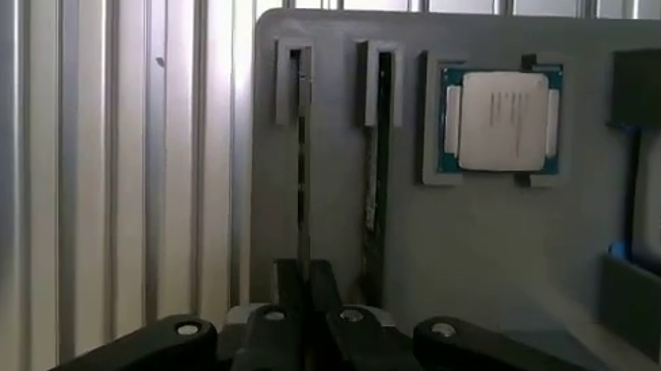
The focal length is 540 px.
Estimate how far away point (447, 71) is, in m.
0.227
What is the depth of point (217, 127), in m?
0.246
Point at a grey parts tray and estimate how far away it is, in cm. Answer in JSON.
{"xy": [500, 251], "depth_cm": 24.3}
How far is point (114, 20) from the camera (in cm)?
24.3
